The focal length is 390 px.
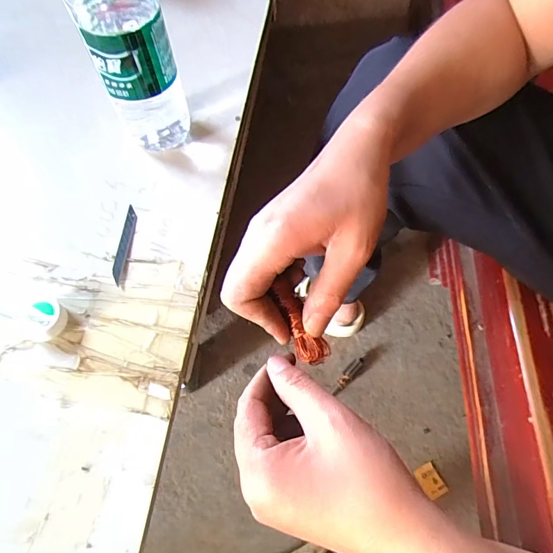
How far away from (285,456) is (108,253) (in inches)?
8.95

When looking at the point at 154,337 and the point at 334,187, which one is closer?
the point at 334,187

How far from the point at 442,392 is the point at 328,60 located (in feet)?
3.105

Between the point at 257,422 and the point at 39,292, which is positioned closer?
the point at 257,422

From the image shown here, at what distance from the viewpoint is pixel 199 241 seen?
0.340 m

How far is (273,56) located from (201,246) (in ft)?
3.012

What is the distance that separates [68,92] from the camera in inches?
16.31

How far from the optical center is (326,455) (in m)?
0.190

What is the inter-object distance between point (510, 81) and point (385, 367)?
534 millimetres

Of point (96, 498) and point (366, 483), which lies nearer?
point (366, 483)

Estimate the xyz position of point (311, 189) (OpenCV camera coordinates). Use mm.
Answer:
(20, -50, 224)

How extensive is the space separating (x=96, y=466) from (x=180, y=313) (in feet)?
0.385

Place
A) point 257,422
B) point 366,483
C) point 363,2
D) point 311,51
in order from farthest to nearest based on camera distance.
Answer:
point 363,2, point 311,51, point 257,422, point 366,483

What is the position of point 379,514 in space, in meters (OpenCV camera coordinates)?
(0.046, 0.107, 0.175)

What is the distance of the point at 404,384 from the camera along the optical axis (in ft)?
2.378

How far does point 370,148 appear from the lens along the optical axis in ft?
0.756

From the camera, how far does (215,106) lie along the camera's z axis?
413 mm

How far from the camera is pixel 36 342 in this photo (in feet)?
0.962

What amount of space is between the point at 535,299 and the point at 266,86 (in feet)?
2.615

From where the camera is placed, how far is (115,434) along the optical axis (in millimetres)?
268

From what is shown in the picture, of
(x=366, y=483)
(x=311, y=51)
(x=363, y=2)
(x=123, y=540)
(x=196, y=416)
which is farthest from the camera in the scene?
(x=363, y=2)

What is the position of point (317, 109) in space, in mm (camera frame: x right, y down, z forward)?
(105, -430, 1005)

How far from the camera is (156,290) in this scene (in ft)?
1.039
